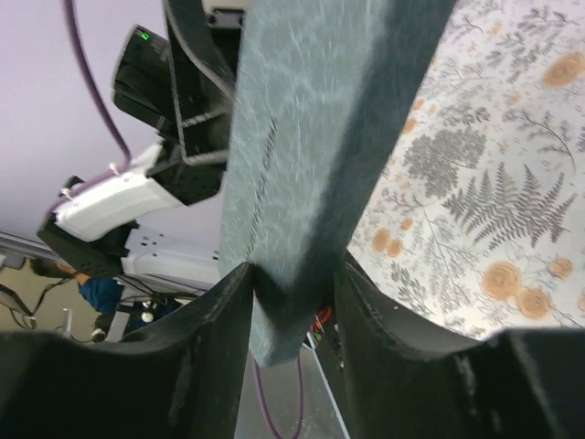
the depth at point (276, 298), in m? 0.130 m, roughly.
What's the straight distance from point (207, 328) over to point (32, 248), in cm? roughly 86.9 cm
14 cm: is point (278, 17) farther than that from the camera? Nope
